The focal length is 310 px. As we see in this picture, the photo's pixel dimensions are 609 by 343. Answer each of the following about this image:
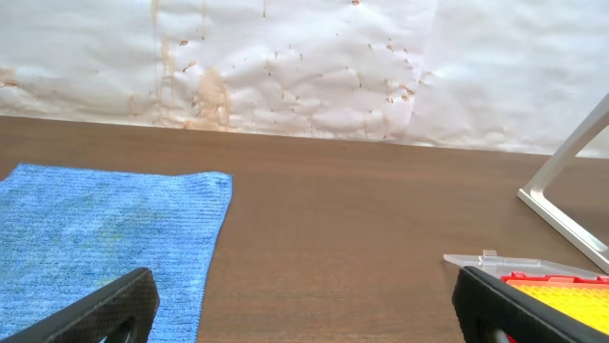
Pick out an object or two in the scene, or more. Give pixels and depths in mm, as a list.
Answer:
- tip box (542, 287): 254 mm
- white papered wall (304, 67): 557 mm
- cloth (96, 239): 320 mm

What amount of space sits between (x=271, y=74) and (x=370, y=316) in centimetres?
43.2

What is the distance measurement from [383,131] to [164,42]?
43.5 centimetres

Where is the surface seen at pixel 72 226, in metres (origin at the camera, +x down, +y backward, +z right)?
(0.058, -0.333, -0.245)

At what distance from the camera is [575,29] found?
0.55 m

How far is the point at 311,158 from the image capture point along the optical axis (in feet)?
1.76

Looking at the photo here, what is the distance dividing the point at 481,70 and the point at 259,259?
0.54m

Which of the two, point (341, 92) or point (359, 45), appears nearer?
point (359, 45)

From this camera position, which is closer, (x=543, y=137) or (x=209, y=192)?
(x=209, y=192)

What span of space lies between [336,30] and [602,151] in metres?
0.65

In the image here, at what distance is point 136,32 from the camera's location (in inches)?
20.37

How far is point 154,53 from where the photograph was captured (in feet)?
1.75

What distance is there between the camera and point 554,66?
0.58m

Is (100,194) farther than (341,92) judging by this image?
No

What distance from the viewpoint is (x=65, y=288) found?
0.881 feet

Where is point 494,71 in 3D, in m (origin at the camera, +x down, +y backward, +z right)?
(-0.190, -0.578, 0.372)

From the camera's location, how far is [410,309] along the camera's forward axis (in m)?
0.29

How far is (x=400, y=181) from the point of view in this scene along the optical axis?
0.50m
